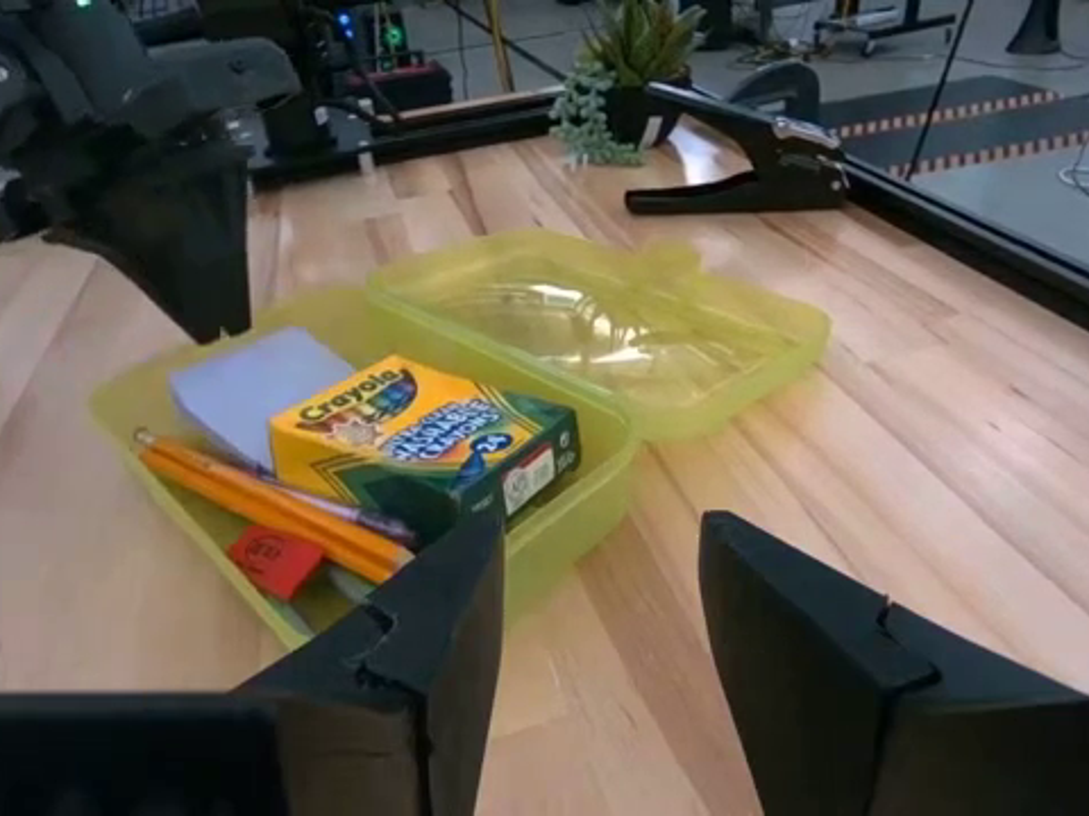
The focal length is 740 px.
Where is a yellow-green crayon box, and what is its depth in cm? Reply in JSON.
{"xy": [414, 443], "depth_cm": 27.3}
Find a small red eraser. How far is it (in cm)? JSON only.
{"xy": [277, 556], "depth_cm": 26.1}
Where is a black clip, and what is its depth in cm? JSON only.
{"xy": [797, 180], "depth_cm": 47.3}
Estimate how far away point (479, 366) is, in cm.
32.5
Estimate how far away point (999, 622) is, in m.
0.225
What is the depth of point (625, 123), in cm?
58.7
